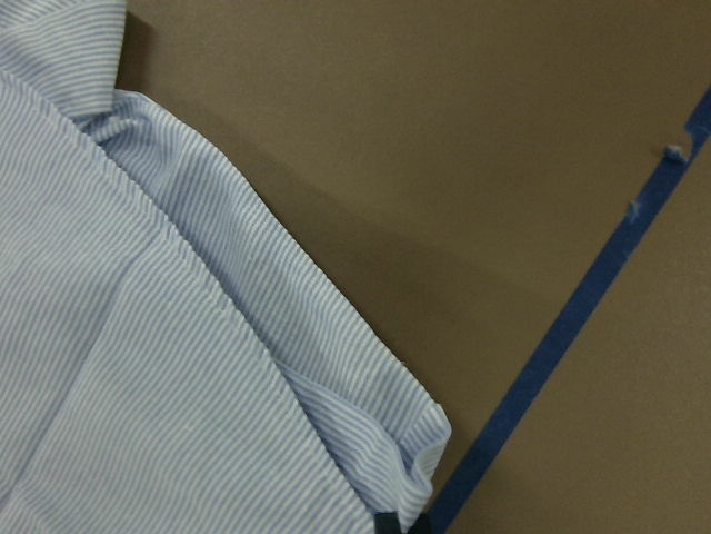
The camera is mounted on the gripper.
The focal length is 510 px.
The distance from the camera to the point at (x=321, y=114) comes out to 208 mm.
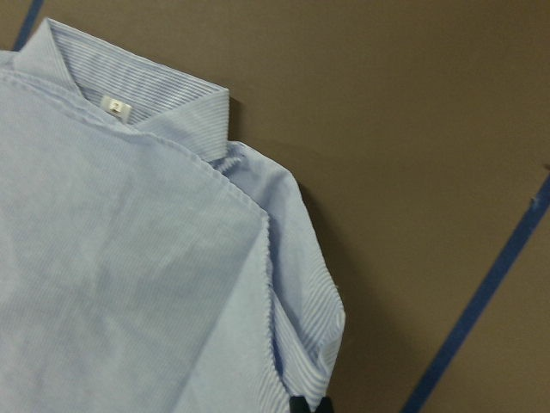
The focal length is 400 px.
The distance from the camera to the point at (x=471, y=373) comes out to 258 mm.
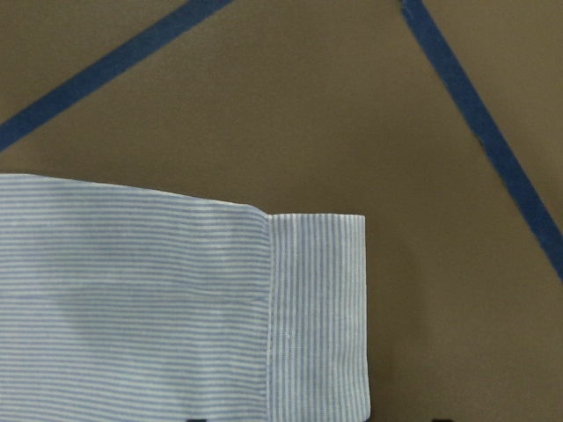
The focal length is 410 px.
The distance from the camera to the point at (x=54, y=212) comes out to 171 mm.
